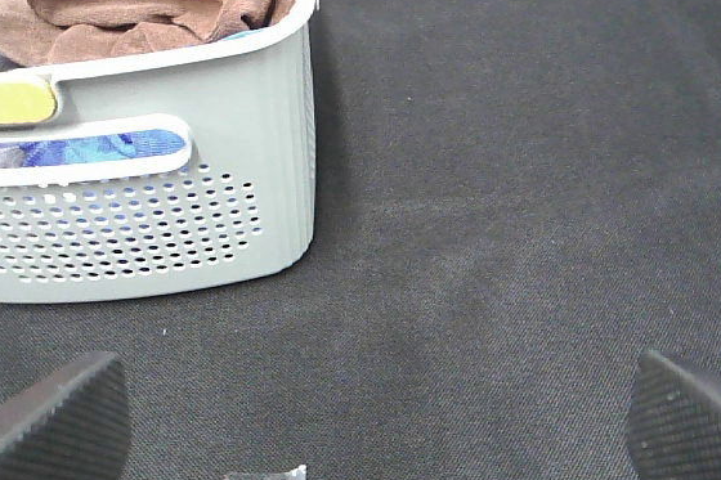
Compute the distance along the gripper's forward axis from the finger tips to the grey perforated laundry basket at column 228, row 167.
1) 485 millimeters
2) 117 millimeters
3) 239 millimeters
3)
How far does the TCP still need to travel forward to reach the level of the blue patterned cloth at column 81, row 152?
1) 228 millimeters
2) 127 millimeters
1)
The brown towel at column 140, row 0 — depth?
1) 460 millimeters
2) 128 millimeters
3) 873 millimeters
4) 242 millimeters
1)
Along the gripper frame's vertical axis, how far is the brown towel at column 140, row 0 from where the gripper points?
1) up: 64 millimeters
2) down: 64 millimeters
1)
